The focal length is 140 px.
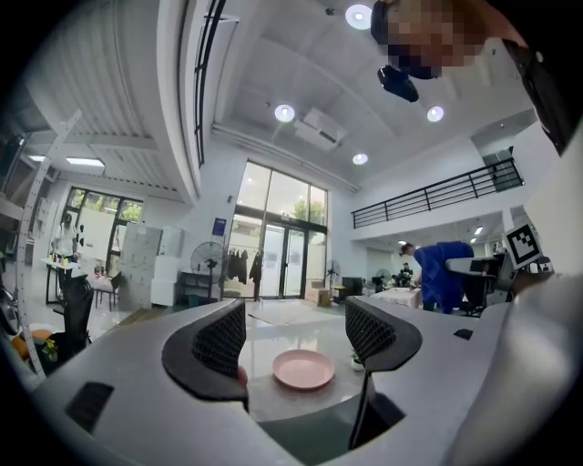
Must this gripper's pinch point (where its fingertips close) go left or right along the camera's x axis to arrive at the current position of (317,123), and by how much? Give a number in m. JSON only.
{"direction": "right", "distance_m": 0.605}

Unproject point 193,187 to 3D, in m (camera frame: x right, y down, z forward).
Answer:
(-2.237, -0.980, 2.535)

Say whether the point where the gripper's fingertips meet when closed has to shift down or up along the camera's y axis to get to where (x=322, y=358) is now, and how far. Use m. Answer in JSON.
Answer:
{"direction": "down", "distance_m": 0.502}

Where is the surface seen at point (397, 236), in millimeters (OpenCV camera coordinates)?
(3711, 123, 4440)

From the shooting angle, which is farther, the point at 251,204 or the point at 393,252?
the point at 393,252

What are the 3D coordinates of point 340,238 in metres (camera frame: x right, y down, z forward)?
(1.737, 0.242, 5.361)

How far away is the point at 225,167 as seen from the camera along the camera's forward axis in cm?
352.1

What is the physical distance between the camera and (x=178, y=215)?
2733 millimetres

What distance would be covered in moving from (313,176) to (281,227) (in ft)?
7.993

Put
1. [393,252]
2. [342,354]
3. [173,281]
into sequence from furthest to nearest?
[393,252] → [173,281] → [342,354]

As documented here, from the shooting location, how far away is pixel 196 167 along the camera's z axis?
2.107m

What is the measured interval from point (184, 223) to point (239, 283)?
2.086m

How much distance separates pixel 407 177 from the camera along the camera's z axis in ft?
12.967

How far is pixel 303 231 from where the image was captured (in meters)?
4.849

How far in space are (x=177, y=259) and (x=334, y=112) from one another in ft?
19.278

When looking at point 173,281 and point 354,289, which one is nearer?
point 173,281

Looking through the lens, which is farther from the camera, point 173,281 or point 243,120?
point 243,120

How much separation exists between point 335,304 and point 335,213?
3404 mm

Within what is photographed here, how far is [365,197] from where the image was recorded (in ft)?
18.066

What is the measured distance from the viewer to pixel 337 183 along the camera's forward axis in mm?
5710

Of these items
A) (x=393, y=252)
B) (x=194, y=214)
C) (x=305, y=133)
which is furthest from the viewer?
(x=393, y=252)

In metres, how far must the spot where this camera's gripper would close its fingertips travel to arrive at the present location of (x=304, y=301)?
4.461

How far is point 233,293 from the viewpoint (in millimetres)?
3374

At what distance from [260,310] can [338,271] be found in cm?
295.5

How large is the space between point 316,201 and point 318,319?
415.2 centimetres

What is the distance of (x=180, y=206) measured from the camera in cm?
278.0

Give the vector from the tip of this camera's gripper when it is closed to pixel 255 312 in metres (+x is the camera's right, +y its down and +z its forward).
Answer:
(-0.901, 1.694, 2.609)
